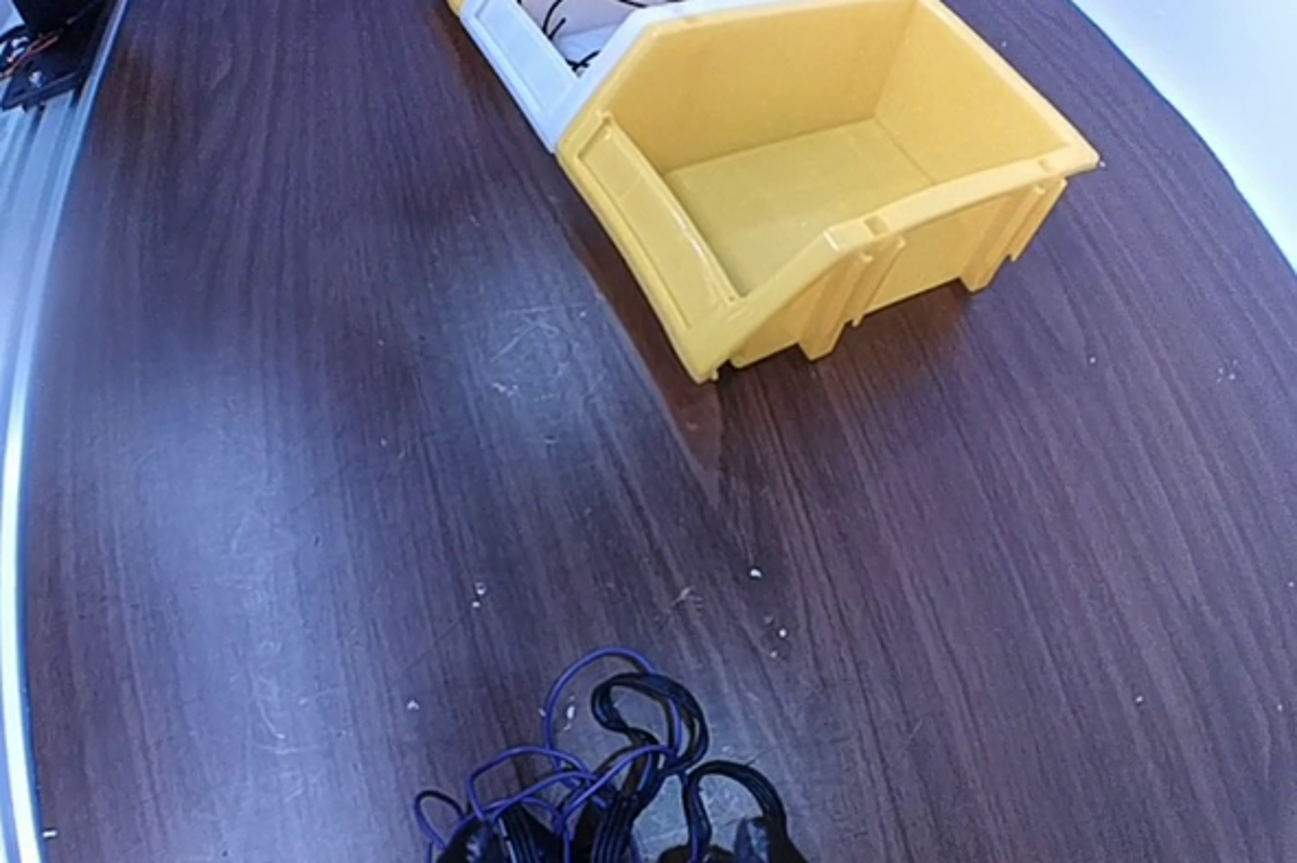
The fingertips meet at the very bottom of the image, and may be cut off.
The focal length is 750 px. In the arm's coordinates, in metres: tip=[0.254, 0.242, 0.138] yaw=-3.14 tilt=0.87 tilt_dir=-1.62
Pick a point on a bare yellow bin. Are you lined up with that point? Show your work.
Bare yellow bin: at (794, 167)
Spot straight below the gripper: (597, 827)
Error right in the image ≈ 0.090 m
Error up in the image ≈ 0.265 m
Image right, in the arm's axes = (cos(yaw), sin(yaw)) = (cos(-3.14), sin(-3.14)) = (-1.000, -0.002)
Image up, in the arm's axes = (-sin(yaw), cos(yaw)) = (0.002, -1.000)
Move = error right * image right + error up * image up = 0.090 * (-1.000, -0.002) + 0.265 * (0.002, -1.000) = (-0.089, -0.265) m
Target = tip + move = (0.254, 0.242) + (-0.089, -0.265) = (0.165, -0.023) m
Length of the move = sqrt((-0.089)^2 + (-0.265)^2) = 0.280 m
Lined up (within 0.02 m)? 0.280 >= 0.02, so no
